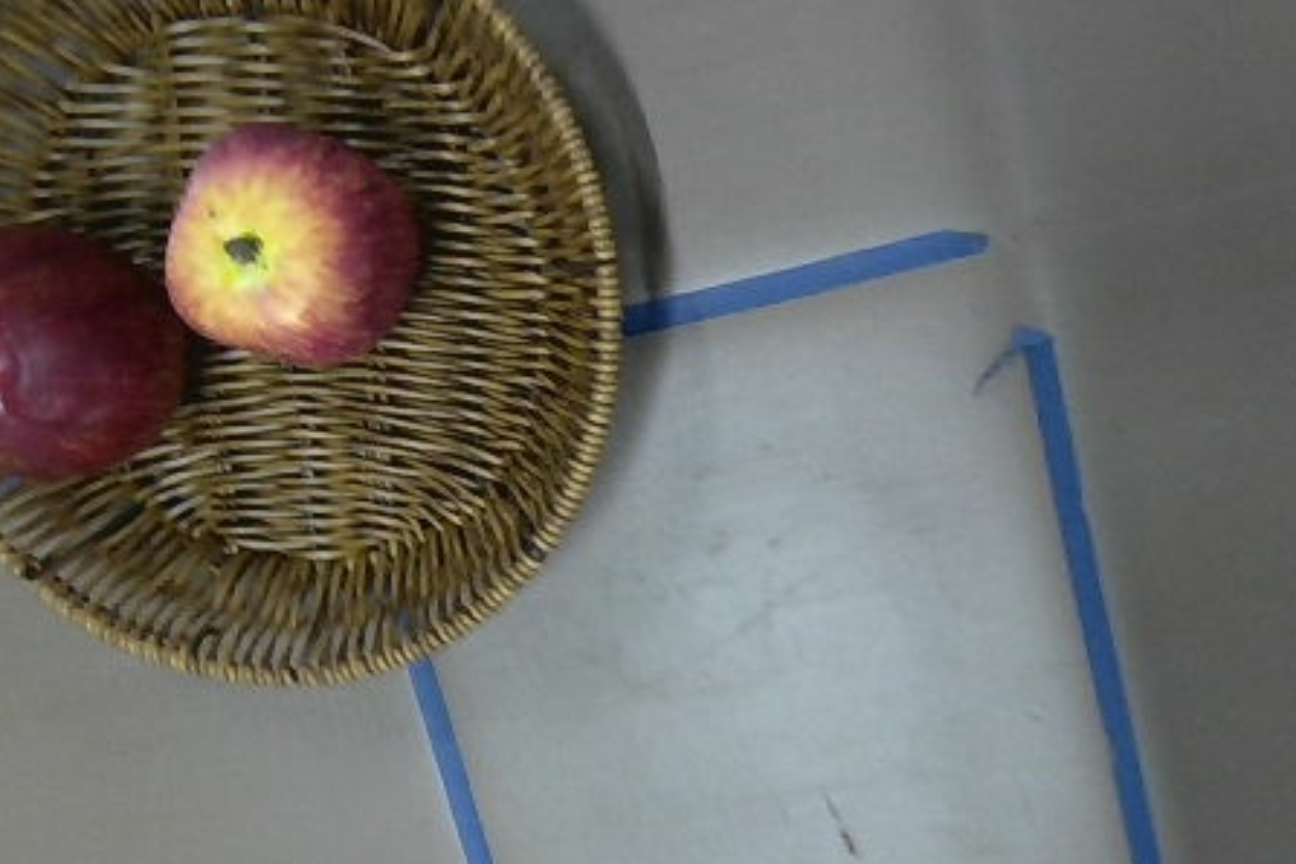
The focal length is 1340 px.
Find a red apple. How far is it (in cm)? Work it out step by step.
Pixel: (44, 358)
Endpoints: (43, 227), (43, 476)
Span in the image = 476 - 227 = 249 px
True span ≈ 7.5 cm
Depth = focal length × true span / span in the image = 1340 × 7.5 / 249 = 40.4 cm
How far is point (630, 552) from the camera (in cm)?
45.8
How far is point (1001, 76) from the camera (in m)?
0.412
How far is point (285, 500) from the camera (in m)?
0.462
